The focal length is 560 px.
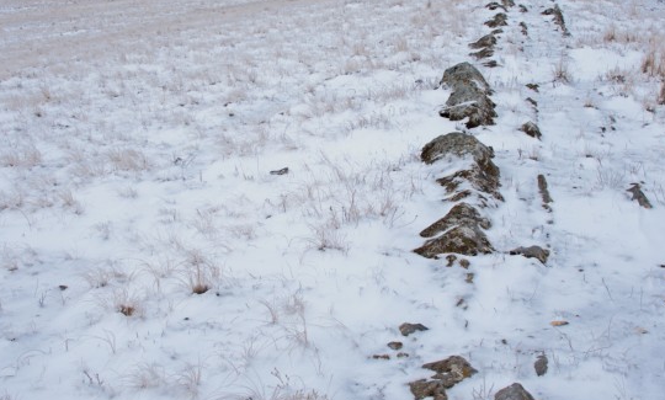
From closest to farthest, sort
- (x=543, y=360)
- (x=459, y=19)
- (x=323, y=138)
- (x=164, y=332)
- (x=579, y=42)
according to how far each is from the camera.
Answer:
(x=543, y=360) → (x=164, y=332) → (x=323, y=138) → (x=579, y=42) → (x=459, y=19)

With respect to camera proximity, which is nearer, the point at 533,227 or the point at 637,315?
the point at 637,315

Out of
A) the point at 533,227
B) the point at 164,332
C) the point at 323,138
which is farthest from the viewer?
the point at 323,138

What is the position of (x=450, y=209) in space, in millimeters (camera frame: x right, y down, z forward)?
(1082, 79, 5146)

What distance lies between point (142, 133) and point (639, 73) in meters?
8.04

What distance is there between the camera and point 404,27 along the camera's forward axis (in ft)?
46.8

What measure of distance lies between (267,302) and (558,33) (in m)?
9.98

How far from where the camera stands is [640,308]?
3990mm

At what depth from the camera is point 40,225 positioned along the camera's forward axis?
619 centimetres

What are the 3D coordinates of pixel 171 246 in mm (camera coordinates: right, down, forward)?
(-1537, 434, 5400)

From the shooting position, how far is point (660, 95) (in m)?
7.74

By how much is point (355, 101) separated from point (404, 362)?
18.6 ft

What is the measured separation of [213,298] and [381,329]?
1.40m

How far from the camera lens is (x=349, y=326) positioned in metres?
4.08

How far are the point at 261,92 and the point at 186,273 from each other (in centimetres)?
619

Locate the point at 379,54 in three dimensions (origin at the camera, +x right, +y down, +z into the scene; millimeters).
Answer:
(1019, -3116, 11655)

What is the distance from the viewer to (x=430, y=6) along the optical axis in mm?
16834

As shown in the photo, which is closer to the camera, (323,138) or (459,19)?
(323,138)

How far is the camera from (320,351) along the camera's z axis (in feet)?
12.7

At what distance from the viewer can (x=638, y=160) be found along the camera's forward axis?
621cm

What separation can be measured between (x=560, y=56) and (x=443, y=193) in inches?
236

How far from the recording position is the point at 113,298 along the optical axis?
15.2 feet

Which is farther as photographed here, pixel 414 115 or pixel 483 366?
pixel 414 115
